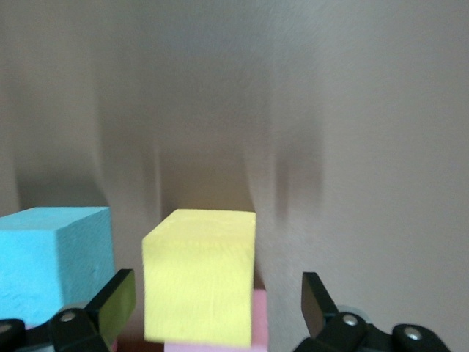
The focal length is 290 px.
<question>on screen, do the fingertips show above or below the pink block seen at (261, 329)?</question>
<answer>In the photo, the fingertips are above the pink block seen at (261, 329).</answer>
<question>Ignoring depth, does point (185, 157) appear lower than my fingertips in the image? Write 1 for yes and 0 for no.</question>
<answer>0.</answer>
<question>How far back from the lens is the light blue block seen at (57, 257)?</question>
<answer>It's about 16.1 cm away.</answer>
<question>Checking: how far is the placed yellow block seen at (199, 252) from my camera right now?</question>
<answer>It's 13.6 cm away.</answer>
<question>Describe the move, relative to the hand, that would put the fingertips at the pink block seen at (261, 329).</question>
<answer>2.5 cm to the right, 3.0 cm down and 0.5 cm forward in the gripper frame.</answer>
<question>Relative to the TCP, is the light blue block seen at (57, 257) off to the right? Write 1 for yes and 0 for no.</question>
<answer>0</answer>
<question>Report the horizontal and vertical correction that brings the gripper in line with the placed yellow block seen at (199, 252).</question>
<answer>Roughly 0.7 cm to the left and 2.9 cm up.</answer>
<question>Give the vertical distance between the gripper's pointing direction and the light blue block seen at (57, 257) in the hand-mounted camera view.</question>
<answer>1.8 cm up relative to the gripper axis.</answer>
